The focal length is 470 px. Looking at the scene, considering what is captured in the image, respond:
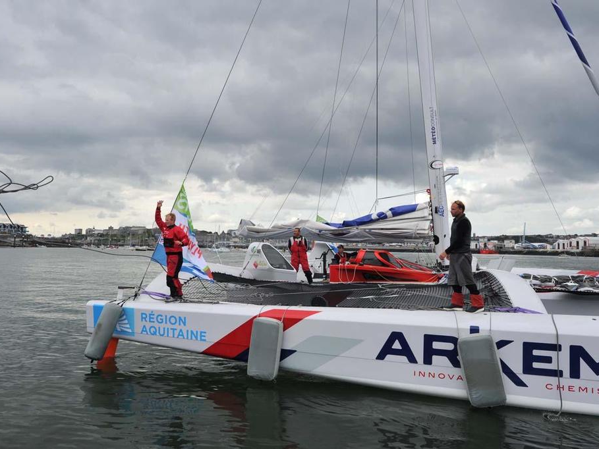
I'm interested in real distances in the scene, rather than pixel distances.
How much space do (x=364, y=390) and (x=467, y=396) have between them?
3.71ft

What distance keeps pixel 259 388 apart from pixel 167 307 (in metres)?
1.53

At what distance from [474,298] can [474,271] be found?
2.46 metres

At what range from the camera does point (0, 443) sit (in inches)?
156

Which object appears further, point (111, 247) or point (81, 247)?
point (111, 247)

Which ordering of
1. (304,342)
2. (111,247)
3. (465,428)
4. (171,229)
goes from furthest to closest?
(111,247), (171,229), (304,342), (465,428)

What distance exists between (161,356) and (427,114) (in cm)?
676

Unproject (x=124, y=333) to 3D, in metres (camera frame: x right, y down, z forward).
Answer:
(-2.24, 1.40, 5.97)

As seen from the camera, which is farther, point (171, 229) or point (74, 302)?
point (74, 302)

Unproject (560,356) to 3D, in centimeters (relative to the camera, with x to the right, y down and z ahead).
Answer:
(239, 121, 438)

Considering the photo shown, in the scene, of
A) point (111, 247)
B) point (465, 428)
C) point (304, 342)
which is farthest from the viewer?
point (111, 247)

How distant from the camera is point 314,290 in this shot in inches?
291

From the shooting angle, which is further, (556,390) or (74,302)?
(74,302)

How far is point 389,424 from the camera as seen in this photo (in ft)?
14.5

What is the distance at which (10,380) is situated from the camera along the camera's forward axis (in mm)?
5721

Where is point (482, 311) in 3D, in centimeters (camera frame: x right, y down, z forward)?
(193, 92, 501)

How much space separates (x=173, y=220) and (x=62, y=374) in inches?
96.8

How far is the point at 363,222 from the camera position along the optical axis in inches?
368

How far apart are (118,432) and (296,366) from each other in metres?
1.90

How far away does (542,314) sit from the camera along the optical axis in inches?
188

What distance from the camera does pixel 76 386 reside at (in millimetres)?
5556

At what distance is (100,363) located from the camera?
644 centimetres

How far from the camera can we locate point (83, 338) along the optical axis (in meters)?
8.45
